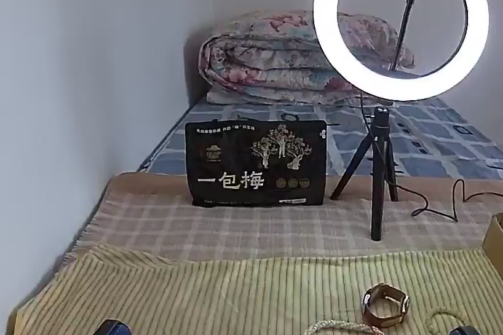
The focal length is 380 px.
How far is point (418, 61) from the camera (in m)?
1.648
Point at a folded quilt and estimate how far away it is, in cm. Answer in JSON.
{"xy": [271, 61], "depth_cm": 119.5}
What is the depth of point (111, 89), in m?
0.656
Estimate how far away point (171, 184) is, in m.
0.705
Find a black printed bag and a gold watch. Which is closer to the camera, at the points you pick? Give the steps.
Black printed bag: pixel (256, 163), depth: about 62.4 cm
Gold watch: pixel (385, 305), depth: about 45.3 cm
Depths: 45.3 < 62.4
Closer: gold watch
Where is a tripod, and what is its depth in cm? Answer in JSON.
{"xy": [378, 179], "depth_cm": 58.1}
